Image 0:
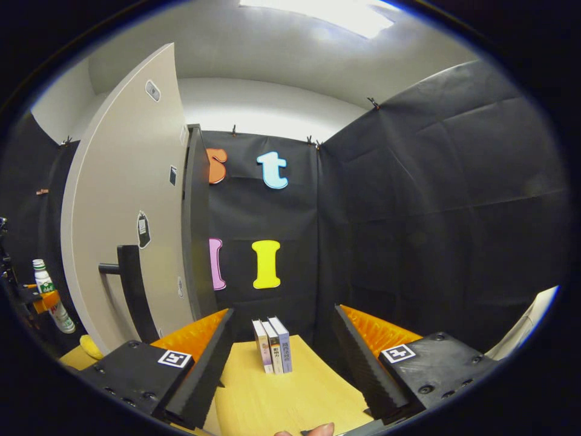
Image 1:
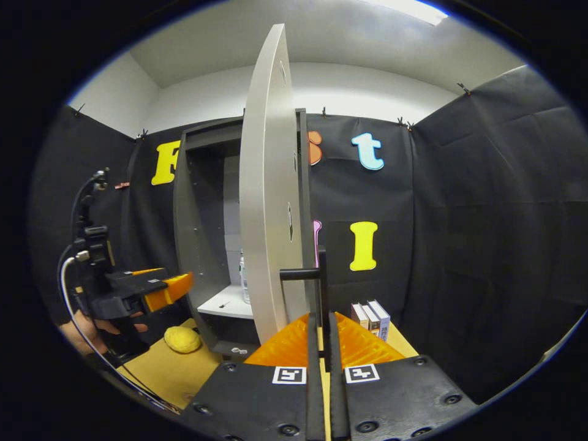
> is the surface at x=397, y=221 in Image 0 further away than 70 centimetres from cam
nope
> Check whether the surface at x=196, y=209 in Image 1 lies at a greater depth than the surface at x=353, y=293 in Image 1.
nope
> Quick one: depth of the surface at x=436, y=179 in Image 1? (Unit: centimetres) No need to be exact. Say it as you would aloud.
fifty centimetres
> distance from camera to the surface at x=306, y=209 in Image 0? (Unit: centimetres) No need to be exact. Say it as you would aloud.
seventy-four centimetres
